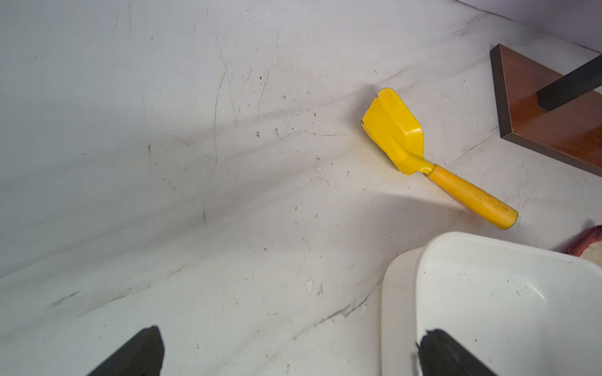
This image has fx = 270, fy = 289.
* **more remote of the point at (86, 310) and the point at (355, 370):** the point at (355, 370)
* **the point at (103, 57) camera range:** 239 mm
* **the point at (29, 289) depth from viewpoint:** 178 mm
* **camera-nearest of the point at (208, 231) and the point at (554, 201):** the point at (208, 231)
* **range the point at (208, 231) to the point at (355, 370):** 168 mm
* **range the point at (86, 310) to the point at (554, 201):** 544 mm
